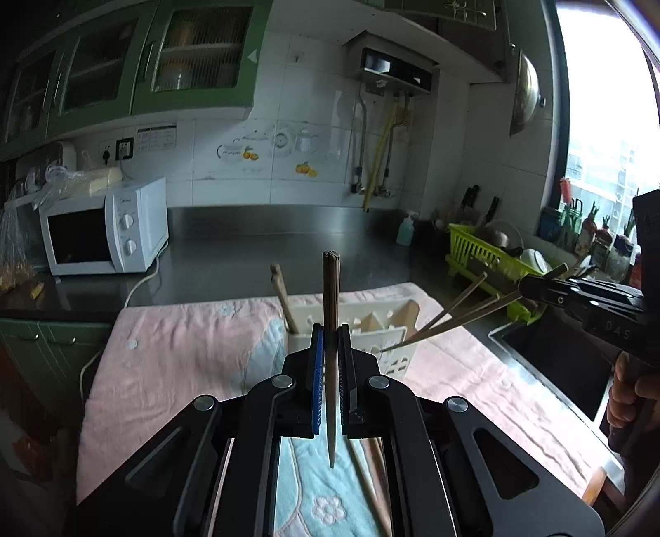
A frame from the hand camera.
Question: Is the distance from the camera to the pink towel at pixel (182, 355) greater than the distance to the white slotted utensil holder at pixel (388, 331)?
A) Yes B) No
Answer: A) Yes

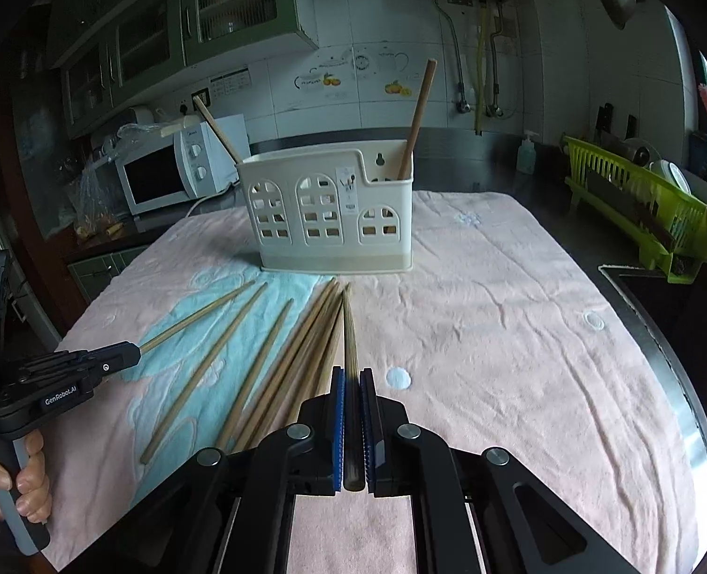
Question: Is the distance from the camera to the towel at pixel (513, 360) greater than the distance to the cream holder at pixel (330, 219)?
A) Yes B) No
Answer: B) No

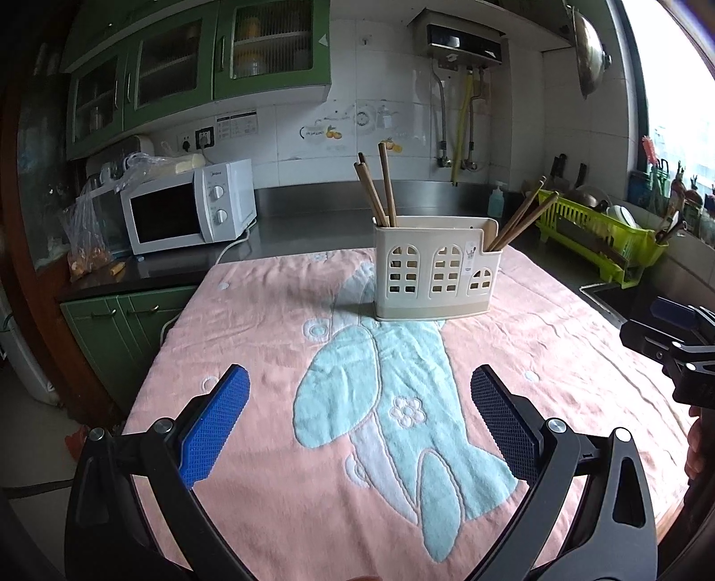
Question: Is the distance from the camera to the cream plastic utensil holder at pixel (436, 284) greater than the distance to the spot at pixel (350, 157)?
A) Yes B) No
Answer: B) No

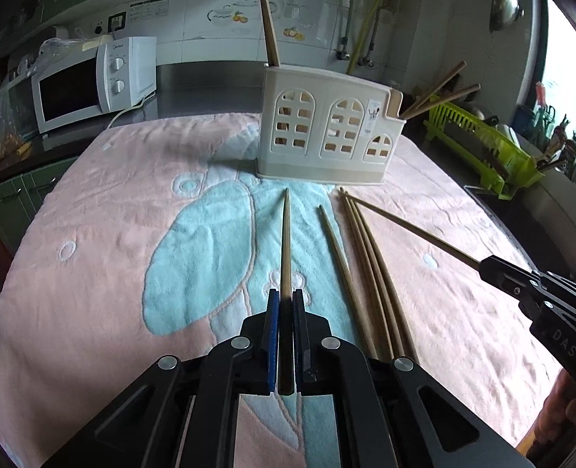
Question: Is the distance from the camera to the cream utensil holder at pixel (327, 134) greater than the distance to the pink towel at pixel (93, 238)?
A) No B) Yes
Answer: B) Yes

